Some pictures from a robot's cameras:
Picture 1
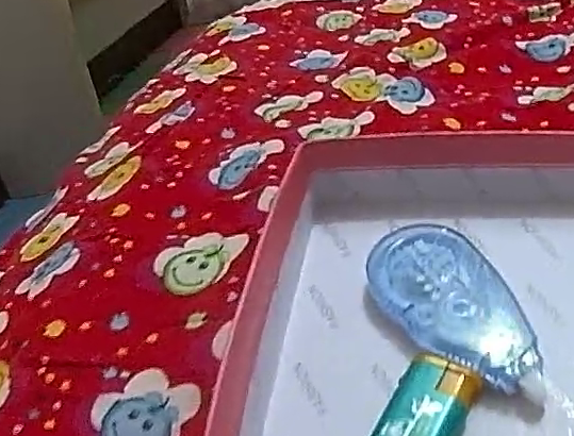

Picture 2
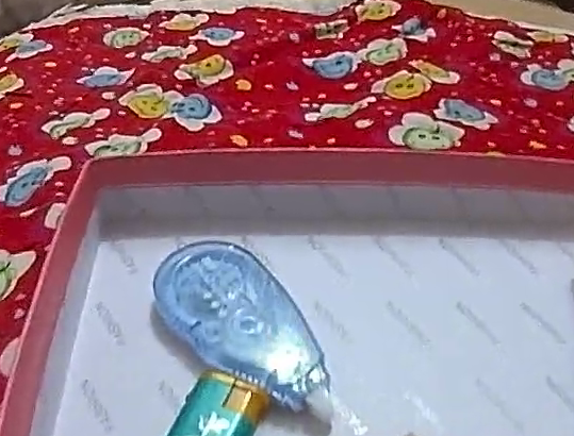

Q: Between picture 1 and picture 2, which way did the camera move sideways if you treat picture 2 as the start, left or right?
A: left
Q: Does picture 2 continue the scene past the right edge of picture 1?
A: yes
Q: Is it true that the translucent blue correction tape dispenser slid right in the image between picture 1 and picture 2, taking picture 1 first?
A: no
